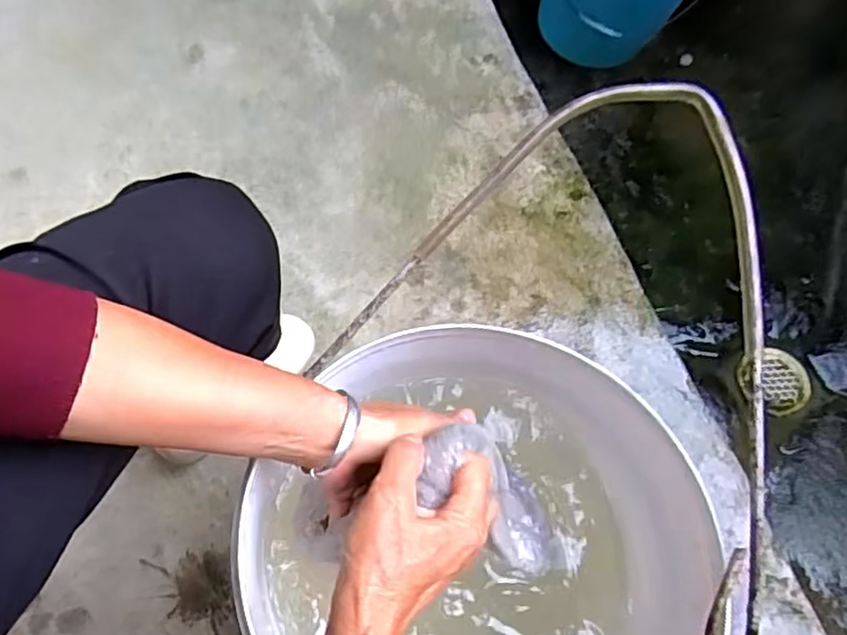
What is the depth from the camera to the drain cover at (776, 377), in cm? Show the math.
Opposite edges: (735, 380), (811, 381)
Actual span parallel to the image plane ~ 12.5 cm
Span in the image = sqrt((811 - 735)**2 + (381 - 380)**2) = 76 px
Focal length ~ 640 px
Distance from the camera = focal length * actual span / span in the image = 640 * 12.5 / 76 = 105.3 cm
